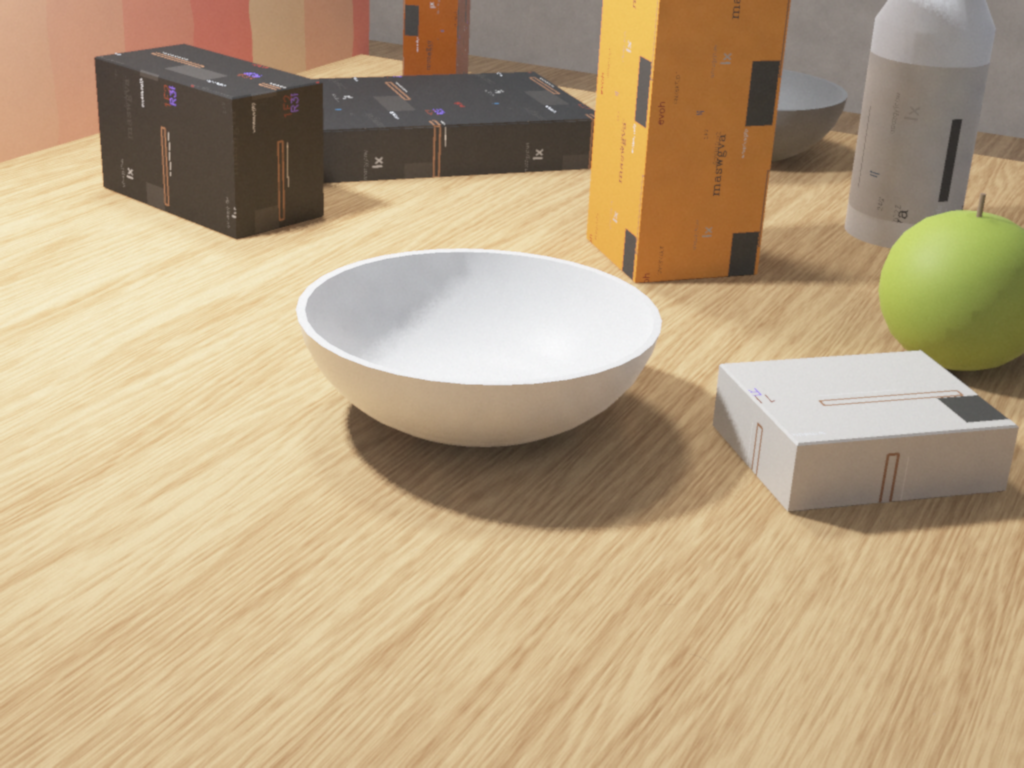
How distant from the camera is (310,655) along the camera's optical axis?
0.427 metres

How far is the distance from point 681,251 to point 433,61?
1.166 feet

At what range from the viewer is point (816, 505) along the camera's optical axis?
52.1 cm

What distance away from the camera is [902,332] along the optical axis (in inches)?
24.82

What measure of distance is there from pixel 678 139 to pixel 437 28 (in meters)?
0.354

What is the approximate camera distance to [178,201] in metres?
0.780

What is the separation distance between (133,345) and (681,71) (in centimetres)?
28.0

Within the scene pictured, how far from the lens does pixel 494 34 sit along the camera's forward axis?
4.378m

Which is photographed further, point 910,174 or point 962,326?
point 910,174

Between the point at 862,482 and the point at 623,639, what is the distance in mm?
128

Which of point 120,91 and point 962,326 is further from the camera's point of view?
point 120,91

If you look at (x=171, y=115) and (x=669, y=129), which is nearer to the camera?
(x=669, y=129)

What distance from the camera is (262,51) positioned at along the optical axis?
1.062 metres

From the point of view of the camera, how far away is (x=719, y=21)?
681mm

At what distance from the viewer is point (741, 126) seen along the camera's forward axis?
707 mm

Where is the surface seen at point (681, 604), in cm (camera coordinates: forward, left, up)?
(46.2, -5.3, -6.9)

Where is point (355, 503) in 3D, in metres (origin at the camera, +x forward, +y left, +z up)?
(0.511, 0.054, -0.042)
